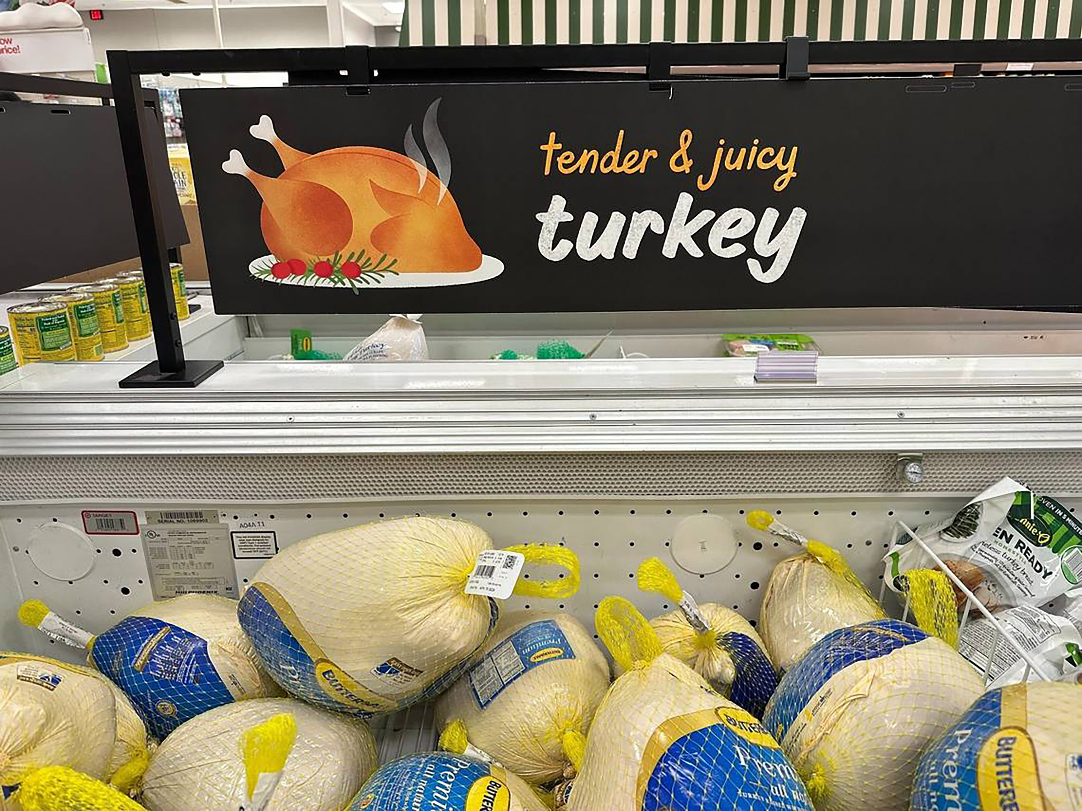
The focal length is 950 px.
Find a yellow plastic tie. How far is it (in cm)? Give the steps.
Position in the image: (934, 603)
Edges: (919, 569), (952, 647)
Apparent size = √((952 - 919)² + (647 - 569)²) = 85 px
Real size ≈ 10.6 cm
Depth = focal length × real size / apparent size = 950 × 10.6 / 85 = 118.5 cm
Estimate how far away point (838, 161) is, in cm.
127.4
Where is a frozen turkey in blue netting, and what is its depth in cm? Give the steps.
Position in the image: (181, 660)
Edges: (92, 657), (256, 662)
Apparent size = √((256 - 92)² + (662 - 657)²) = 164 px
Real size ≈ 21.7 cm
Depth = focal length × real size / apparent size = 950 × 21.7 / 164 = 125.7 cm
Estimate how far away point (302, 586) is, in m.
1.16
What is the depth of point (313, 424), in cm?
127.9
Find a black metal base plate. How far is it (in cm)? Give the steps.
Position in the image: (172, 377)
Edges: (120, 383), (224, 364)
Apparent size = √((224 - 120)² + (383 - 364)²) = 106 px
Real size ≈ 14.9 cm
Depth = focal length × real size / apparent size = 950 × 14.9 / 106 = 133.5 cm
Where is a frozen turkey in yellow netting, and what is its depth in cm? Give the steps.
Position in the image: (385, 608)
Edges: (252, 640), (577, 559)
Apparent size = √((577 - 252)² + (640 - 559)²) = 335 px
Real size ≈ 40.6 cm
Depth = focal length × real size / apparent size = 950 × 40.6 / 335 = 115.1 cm
